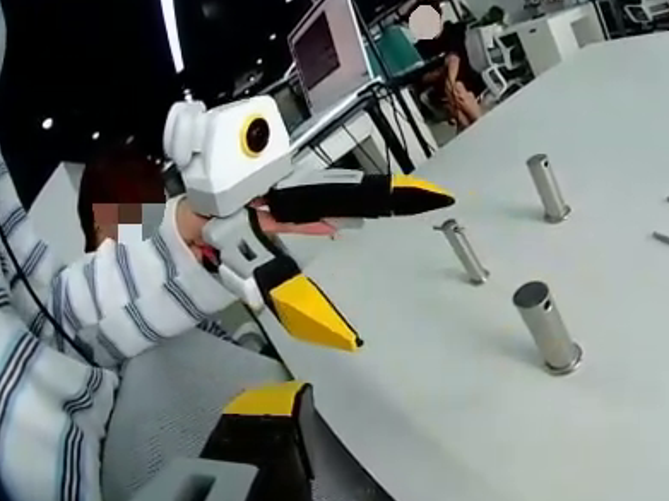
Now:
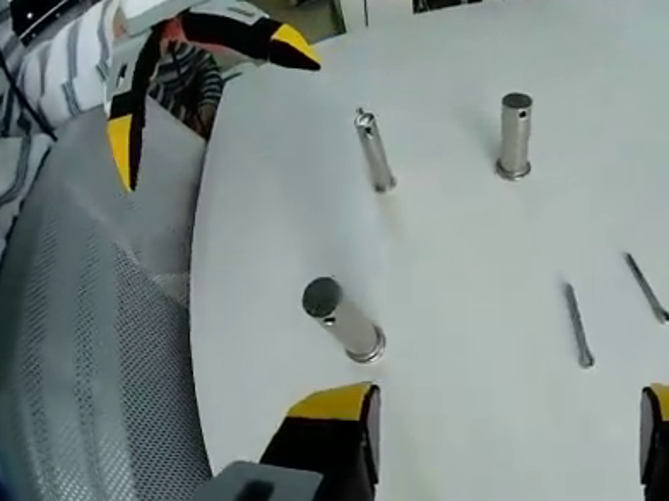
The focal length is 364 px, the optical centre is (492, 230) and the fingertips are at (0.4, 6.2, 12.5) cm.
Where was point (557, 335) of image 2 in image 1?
out of view
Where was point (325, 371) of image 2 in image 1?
[551, 399]
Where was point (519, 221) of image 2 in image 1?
[590, 235]
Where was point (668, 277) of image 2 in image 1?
out of view
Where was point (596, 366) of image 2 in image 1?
out of view
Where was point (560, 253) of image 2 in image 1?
[631, 226]
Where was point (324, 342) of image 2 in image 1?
[532, 384]
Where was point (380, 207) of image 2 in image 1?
[489, 292]
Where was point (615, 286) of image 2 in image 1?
out of view
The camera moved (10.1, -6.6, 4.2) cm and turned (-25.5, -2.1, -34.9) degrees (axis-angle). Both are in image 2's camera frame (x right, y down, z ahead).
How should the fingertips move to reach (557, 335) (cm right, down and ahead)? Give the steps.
In image 1: out of view, so can't triangulate
Depth by eye ≈ 19.8 cm
Right of the camera ≈ 3.7 cm
Down from the camera ≈ 6.0 cm
From the fingertips = (right, down, depth) − fingertips = (3.7, 6.0, 19.8) − (0.4, 6.2, 12.5) = (3.3, -0.2, 7.3) cm
If I closed now, would that point be between the fingertips? no
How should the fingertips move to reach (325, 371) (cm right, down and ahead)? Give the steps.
In image 1: (551, 399)
Lens distortion: too large to triangulate
Depth by eye ≈ 18.2 cm
Right of the camera ≈ -9.6 cm
Down from the camera ≈ 8.2 cm
From the fingertips = (right, down, depth) − fingertips = (-9.6, 8.2, 18.2) − (0.4, 6.2, 12.5) = (-10.0, 2.0, 5.7) cm
If I closed now, would that point be between the fingertips? no
